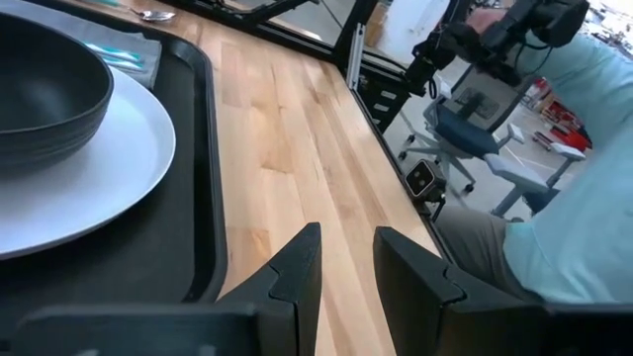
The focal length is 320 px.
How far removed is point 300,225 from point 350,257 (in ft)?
0.185

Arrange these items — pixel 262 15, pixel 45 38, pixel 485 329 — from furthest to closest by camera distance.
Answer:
pixel 262 15, pixel 45 38, pixel 485 329

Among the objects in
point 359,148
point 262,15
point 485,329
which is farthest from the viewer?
point 262,15

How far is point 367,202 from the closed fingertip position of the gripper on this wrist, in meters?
0.260

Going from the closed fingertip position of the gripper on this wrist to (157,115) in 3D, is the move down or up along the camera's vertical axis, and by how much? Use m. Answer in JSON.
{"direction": "up", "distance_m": 0.078}

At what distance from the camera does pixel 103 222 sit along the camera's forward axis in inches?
8.00

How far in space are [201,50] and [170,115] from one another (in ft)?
0.413

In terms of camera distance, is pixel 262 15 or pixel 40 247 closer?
pixel 40 247

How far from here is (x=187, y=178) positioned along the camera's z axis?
0.277m

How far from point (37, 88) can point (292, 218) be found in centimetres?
23.8

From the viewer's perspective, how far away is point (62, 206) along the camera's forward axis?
21.0 cm

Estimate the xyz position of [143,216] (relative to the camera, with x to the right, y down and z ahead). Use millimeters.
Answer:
(-131, 27, 239)

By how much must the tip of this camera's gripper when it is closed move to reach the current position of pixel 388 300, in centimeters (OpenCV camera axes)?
(0.9, 1.5, -2.0)

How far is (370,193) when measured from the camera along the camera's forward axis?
0.378 meters

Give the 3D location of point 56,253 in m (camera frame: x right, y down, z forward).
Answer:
(-0.164, 0.046, 0.199)

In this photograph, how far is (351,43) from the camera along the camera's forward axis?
1.993ft

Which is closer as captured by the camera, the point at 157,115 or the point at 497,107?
the point at 157,115

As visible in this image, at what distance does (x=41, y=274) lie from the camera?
18.8cm

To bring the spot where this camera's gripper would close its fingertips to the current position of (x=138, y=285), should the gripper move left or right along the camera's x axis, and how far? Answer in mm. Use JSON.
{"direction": "left", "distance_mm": 127}

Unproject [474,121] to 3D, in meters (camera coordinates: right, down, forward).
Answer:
(0.862, -0.326, 1.772)

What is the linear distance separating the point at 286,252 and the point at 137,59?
0.348 meters

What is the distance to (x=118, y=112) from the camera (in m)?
0.281

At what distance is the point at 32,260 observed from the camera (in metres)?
0.191

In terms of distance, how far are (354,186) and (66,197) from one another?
0.869 feet

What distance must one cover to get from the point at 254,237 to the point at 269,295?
21.6 cm

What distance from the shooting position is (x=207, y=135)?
31.6cm

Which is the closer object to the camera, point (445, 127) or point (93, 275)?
point (93, 275)
